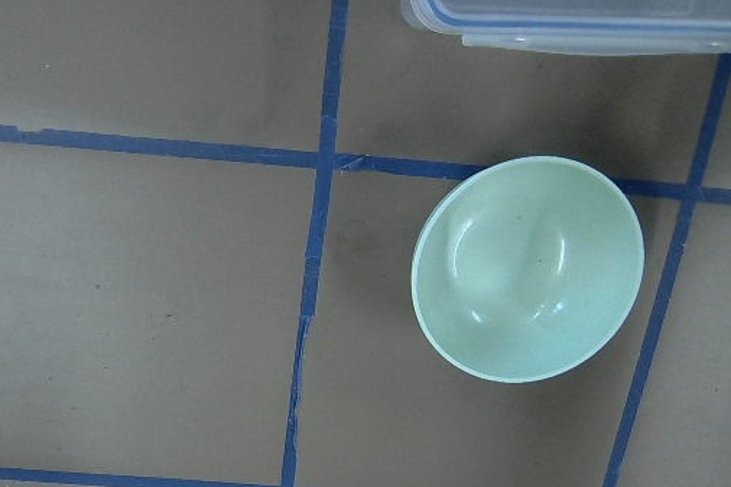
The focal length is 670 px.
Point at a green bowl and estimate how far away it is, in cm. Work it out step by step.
Pixel: (528, 260)
Opposite edges: (528, 158), (528, 380)
Size in pixels = 380 - 158 = 222 px
Actual size ≈ 13.3 cm
Distance = focal length * actual size / size in pixels = 670 * 13.3 / 222 = 40.1 cm
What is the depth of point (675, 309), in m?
0.458
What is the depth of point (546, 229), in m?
0.429
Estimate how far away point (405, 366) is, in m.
0.468
